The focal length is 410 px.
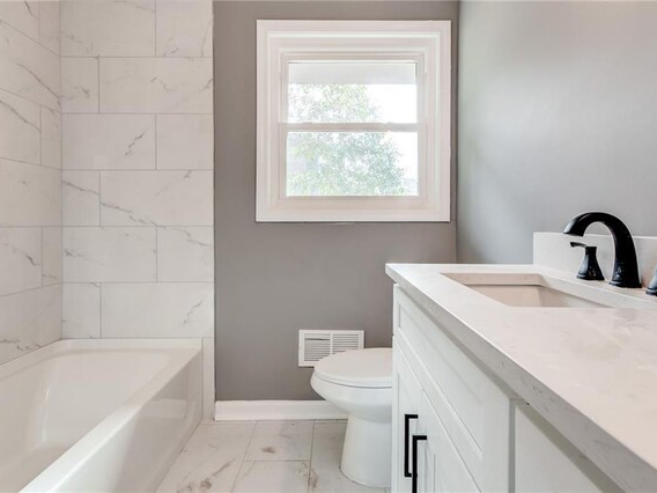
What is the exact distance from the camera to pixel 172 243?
2.23 m

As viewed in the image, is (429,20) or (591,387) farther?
(429,20)

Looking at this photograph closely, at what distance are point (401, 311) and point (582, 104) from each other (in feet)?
2.52

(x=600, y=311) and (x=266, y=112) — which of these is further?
(x=266, y=112)

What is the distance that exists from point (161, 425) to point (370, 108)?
1878 mm

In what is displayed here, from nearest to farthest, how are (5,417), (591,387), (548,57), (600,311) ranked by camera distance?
(591,387)
(600,311)
(548,57)
(5,417)

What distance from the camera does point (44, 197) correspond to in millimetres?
2080

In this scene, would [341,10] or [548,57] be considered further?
[341,10]

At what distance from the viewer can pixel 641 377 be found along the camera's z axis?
36 cm

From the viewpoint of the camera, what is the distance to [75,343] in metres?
2.23

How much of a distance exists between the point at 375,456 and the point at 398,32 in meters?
2.09

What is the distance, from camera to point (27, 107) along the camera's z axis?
1.95 metres

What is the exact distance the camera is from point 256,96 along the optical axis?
2214 millimetres

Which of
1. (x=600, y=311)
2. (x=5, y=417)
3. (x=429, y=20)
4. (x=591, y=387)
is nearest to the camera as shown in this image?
(x=591, y=387)

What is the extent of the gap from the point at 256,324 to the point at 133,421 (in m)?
0.87

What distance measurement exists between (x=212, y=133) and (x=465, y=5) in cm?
147

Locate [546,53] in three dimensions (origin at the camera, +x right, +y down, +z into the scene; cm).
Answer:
(70, -62, 130)

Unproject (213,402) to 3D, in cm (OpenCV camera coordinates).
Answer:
(-62, 84, 222)

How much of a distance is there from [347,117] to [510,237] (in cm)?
117

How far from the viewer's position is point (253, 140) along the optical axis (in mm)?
2227

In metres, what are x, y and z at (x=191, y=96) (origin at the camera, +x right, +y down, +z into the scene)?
(-0.74, -0.81, 2.21)

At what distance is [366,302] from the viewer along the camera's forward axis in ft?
7.30

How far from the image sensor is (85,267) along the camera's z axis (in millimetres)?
2238
